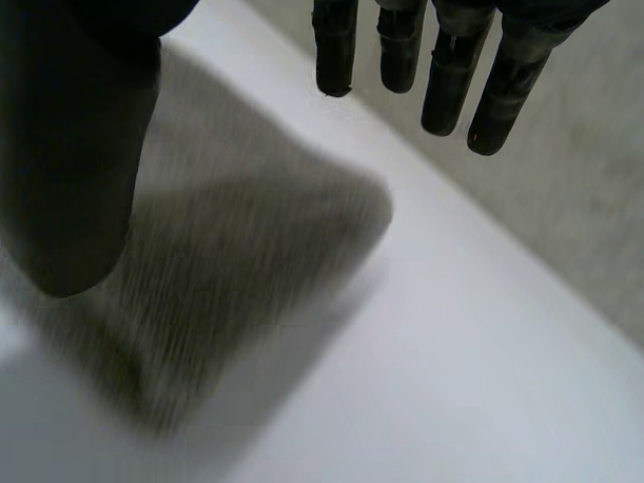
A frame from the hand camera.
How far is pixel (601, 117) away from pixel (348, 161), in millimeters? 327 millimeters
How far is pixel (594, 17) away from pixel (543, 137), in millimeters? 148 millimeters
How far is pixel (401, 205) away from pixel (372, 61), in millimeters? 253 millimeters
